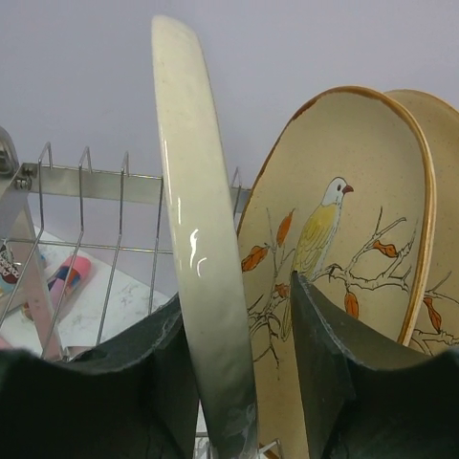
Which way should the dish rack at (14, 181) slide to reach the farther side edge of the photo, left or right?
right
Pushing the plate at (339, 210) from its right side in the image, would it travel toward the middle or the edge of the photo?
the middle
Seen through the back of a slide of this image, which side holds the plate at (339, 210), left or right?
left
